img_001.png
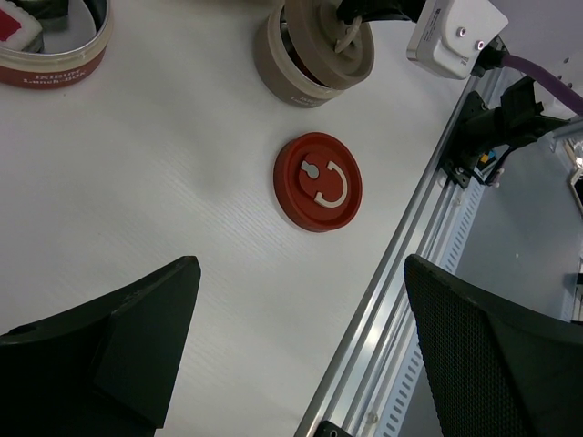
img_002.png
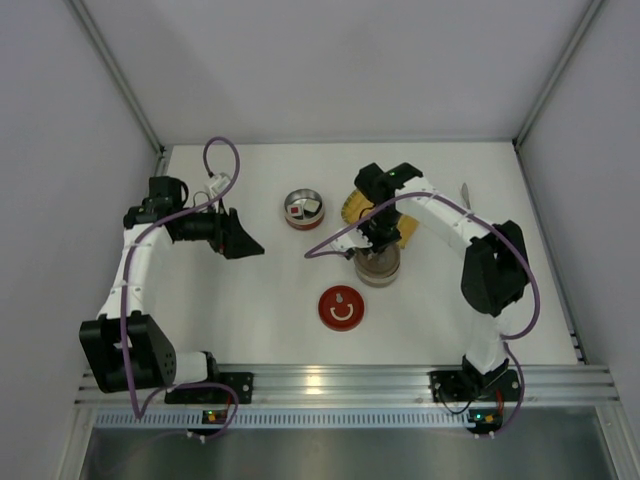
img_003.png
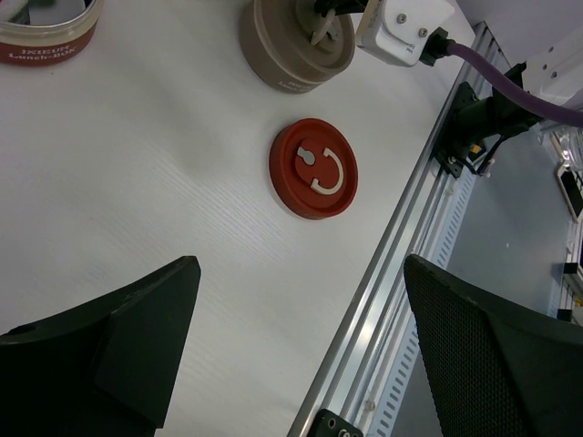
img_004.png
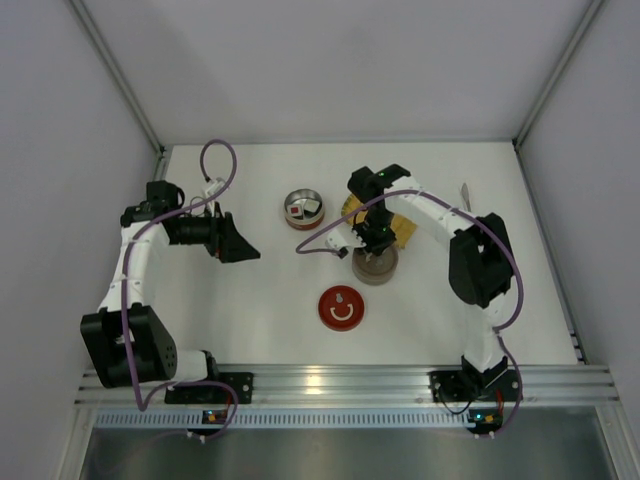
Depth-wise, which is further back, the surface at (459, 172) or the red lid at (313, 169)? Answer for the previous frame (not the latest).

surface at (459, 172)

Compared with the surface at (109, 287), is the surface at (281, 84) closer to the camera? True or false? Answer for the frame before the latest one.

False.

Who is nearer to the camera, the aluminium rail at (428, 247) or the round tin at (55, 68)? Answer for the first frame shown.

round tin

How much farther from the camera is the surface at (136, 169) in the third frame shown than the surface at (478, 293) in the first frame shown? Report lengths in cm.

20.2

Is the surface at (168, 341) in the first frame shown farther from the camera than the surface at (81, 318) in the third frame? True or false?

True.

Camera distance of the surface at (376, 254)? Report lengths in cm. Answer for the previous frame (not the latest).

46.2

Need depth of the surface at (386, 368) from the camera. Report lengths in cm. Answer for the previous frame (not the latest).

44.1

